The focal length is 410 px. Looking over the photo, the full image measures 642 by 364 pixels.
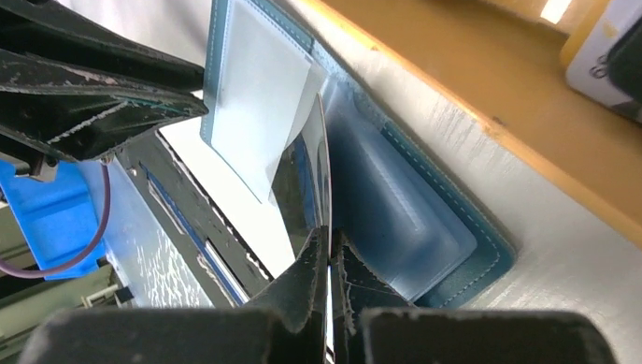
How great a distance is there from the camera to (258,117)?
0.624 ft

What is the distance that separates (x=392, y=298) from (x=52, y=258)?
84.5 centimetres

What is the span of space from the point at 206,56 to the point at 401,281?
14.2 centimetres

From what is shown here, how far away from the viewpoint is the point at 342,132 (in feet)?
0.487

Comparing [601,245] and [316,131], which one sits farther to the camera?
[316,131]

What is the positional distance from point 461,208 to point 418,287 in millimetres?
37

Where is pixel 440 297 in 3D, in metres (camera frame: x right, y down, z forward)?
(0.041, 0.039, 0.136)

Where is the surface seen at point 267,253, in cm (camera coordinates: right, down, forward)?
(-3.2, 4.3, 24.6)

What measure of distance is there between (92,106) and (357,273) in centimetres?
17.1

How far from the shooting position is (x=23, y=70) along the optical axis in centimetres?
17.1

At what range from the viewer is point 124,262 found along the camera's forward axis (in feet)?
2.266

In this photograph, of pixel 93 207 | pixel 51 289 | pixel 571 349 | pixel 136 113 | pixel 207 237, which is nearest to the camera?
pixel 571 349

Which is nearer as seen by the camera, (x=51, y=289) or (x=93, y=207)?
(x=93, y=207)

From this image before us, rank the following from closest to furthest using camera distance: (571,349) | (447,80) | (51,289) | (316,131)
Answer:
(571,349), (447,80), (316,131), (51,289)

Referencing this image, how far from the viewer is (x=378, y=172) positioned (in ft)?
0.461

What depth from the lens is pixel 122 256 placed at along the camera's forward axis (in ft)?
2.236

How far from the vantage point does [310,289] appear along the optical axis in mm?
88

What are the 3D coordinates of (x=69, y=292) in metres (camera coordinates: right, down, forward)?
(-2.829, 1.244, 4.590)

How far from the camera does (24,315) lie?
4.441 meters

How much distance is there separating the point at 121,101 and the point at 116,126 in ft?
0.079

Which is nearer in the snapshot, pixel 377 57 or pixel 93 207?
pixel 377 57

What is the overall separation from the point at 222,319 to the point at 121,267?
2.617ft

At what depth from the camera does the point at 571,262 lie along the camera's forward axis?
0.335 ft
